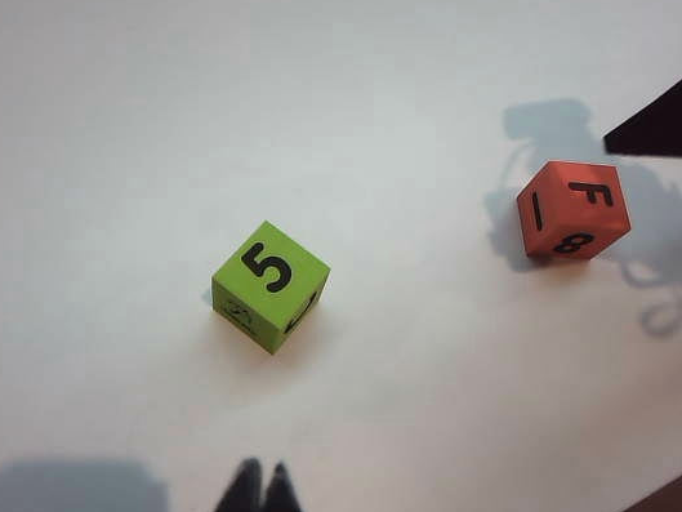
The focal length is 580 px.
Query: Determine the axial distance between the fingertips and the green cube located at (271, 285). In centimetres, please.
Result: 22.2
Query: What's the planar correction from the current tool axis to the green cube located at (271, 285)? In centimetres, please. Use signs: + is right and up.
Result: [-2.3, -10.2]
